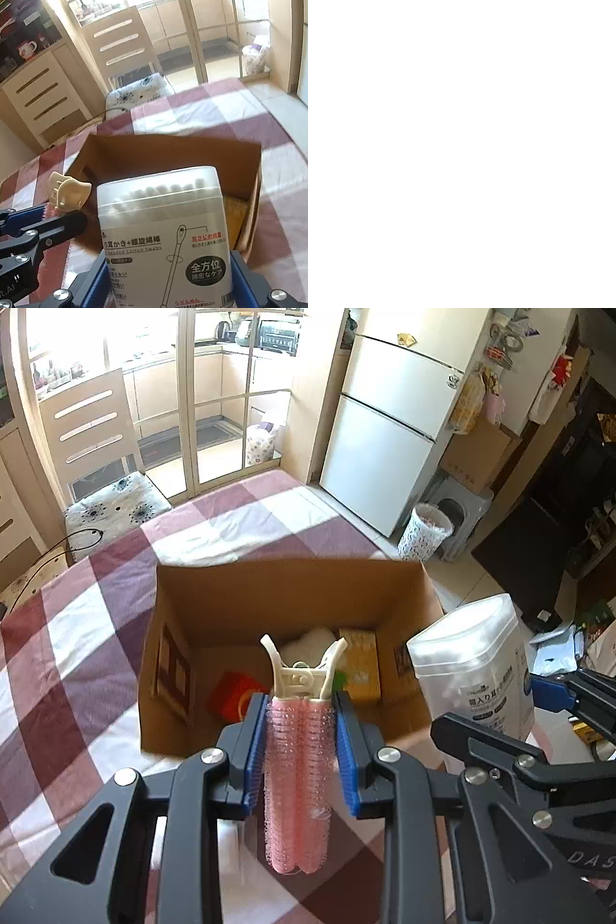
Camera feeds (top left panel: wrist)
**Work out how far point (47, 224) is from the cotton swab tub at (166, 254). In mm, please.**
84 mm

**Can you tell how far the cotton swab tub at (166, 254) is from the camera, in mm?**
84 mm

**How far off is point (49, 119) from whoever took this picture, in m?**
1.146 m

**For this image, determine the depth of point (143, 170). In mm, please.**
320 mm

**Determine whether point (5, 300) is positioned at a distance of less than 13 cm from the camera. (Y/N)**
Y

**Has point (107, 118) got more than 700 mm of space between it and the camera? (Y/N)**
Y

